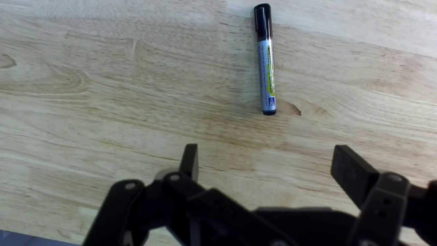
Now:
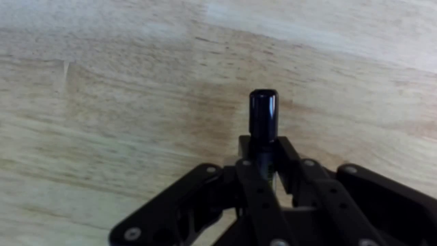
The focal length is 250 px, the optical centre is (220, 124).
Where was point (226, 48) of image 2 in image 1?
[240, 29]
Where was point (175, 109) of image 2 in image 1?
[205, 71]
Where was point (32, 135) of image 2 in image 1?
[109, 89]
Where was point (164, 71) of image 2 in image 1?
[198, 45]
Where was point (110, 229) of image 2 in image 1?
[159, 157]
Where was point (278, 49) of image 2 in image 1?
[274, 30]
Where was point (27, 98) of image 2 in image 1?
[108, 64]
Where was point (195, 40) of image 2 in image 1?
[219, 24]
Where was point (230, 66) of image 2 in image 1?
[242, 42]
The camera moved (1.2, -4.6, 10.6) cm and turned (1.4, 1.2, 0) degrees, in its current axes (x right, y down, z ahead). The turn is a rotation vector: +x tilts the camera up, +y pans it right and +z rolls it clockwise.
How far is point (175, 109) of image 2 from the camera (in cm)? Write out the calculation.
Match in image 1: (205, 71)
Lens distortion: small
Without the rotation = (205, 71) rotated by (-1.4, -1.2, 0) degrees = (200, 77)
Shift in y = 77 - 109 = -32 px
Pixels from centre = 77 - 124 = -47 px
Depth = (focal length · move down - pixels from centre · move ahead) / shift = (250 · (-4.6) - (-47) · 10.6) / (-32) = (-1150 - (-498.2)) / (-32) = -651.8 / (-32) = 20.4 cm
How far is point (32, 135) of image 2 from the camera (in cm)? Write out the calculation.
Match in image 1: (109, 89)
Lens distortion: small
Without the rotation = (109, 89) rotated by (-1.4, -1.2, 0) degrees = (103, 95)
Shift in x = 103 - 32 = 71 px
Pixels from centre = 103 - 220 = -117 px
Depth = (focal length · move right - pixels from centre · move ahead) / shift = (250 · 1.2 - (-117) · 10.6) / 71 = (300 - (-1240.2)) / 71 = 1540.2 / 71 = 21.7 cm
